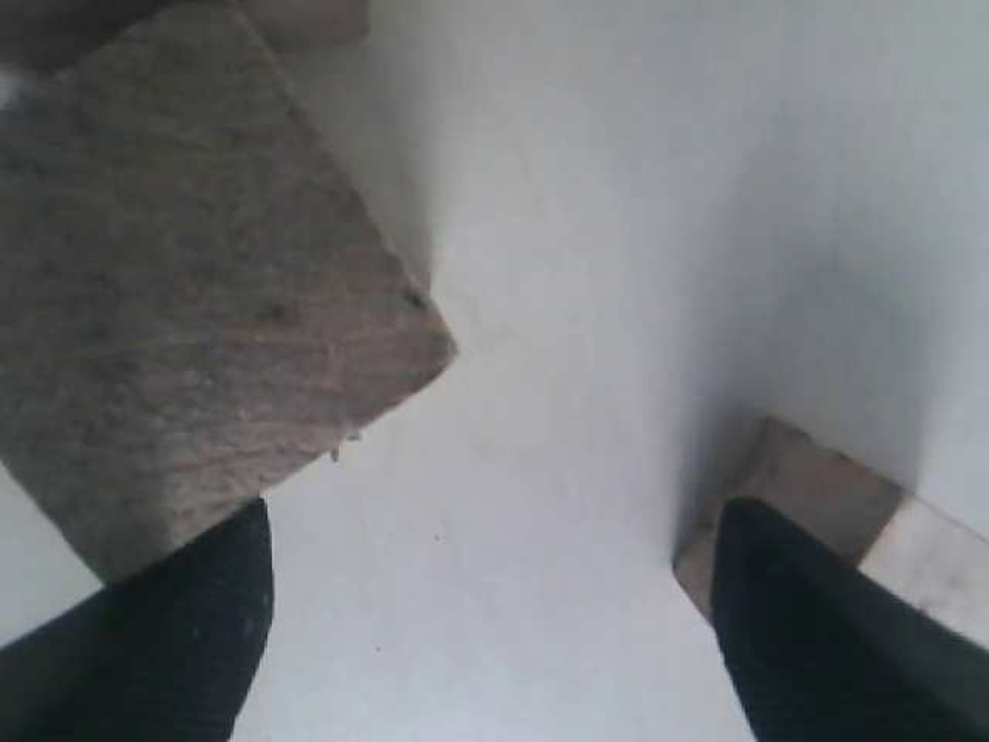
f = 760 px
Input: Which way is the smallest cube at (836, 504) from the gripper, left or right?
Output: right
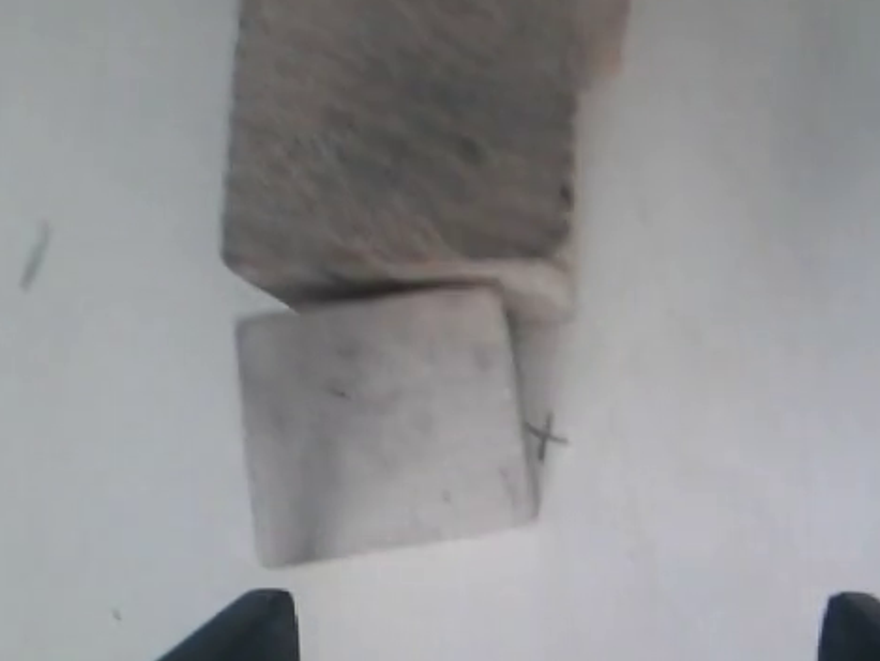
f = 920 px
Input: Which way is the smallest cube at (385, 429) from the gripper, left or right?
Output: left
